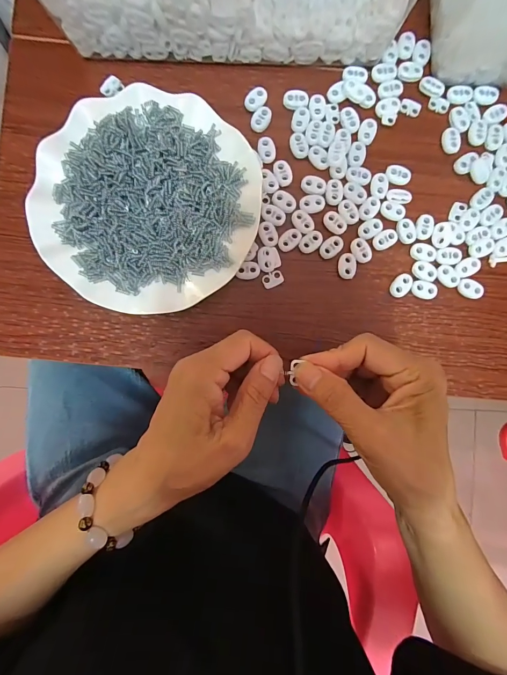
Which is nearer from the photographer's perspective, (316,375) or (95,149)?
(316,375)

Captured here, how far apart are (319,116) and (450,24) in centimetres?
13.2

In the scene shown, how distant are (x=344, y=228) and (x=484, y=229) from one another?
0.411ft

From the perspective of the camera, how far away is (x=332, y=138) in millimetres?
295

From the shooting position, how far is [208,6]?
250mm

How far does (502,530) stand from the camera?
82.2cm

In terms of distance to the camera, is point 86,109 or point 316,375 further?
point 86,109

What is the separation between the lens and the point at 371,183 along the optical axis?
297 mm

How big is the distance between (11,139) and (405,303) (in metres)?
0.384

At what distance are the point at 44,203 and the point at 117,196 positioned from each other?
58mm

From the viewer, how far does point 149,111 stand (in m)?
0.277

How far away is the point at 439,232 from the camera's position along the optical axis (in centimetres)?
29.2

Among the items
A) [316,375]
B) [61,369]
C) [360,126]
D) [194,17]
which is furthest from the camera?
[61,369]

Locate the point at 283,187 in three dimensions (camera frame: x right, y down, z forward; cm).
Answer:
(2.7, -13.5, 29.5)

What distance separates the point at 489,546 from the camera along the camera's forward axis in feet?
2.707

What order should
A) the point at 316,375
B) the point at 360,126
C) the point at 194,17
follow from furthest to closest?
the point at 360,126 → the point at 194,17 → the point at 316,375

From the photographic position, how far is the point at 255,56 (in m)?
0.289

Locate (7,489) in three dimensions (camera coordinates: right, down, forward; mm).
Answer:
(-274, 169, 366)

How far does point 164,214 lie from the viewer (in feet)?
0.917

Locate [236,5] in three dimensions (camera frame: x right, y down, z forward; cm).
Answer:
(-1.3, -24.9, 24.6)

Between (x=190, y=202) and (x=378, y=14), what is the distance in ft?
0.680

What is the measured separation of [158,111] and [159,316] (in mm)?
174

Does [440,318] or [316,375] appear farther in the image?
[440,318]
